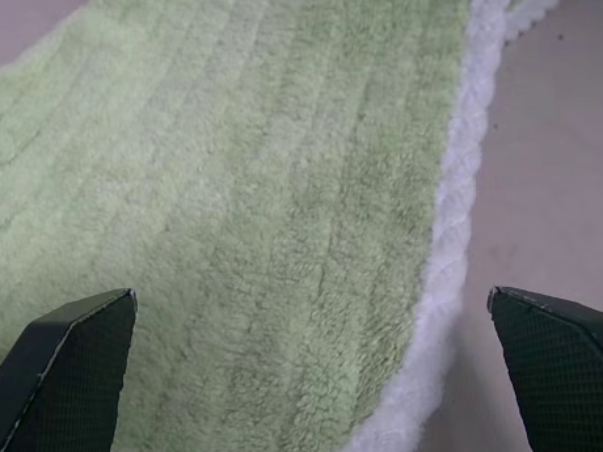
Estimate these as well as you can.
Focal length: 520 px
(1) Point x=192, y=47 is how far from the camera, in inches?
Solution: 6.6 inches
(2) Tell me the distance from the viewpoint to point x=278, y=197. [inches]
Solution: 5.0 inches
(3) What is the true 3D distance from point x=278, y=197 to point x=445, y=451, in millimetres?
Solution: 67 millimetres
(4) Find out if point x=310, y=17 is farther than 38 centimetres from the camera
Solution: No
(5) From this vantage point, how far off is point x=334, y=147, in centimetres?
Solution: 13.7 centimetres
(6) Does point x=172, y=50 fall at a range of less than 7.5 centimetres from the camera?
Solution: No
